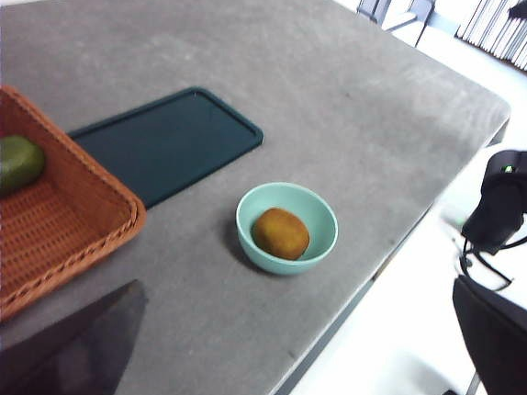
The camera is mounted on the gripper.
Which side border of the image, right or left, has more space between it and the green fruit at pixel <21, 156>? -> right
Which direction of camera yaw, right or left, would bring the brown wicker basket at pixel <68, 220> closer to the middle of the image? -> left
